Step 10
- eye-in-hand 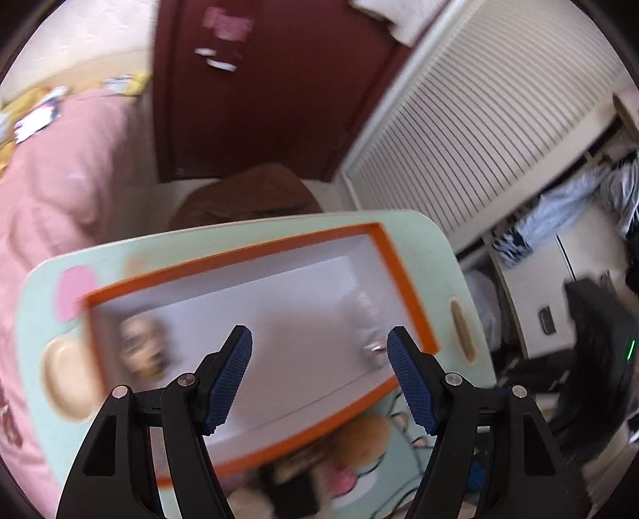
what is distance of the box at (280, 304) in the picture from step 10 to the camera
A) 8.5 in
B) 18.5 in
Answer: A)
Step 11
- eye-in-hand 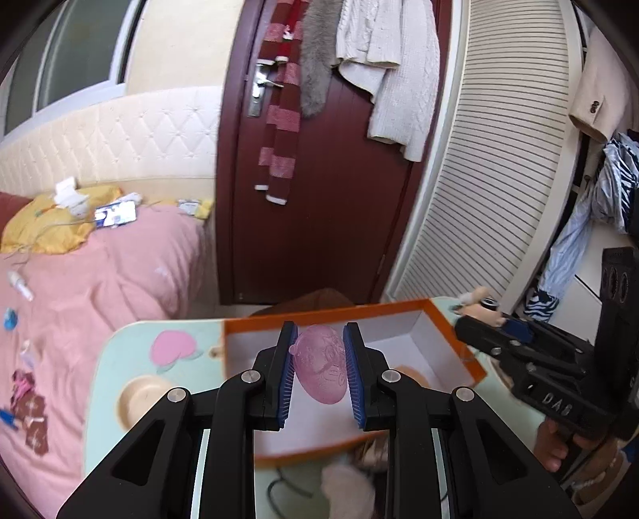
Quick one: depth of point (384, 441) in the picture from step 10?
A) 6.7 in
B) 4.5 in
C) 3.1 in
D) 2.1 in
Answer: A)
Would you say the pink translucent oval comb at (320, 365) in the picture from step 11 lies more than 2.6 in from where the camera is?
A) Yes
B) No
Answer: A)
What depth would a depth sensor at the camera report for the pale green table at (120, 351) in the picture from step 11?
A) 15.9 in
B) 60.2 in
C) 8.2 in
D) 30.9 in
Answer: C)
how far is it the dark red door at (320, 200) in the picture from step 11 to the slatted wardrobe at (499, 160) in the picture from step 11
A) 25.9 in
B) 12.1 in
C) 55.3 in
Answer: A)
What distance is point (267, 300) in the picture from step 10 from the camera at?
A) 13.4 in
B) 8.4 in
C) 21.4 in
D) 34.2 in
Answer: B)
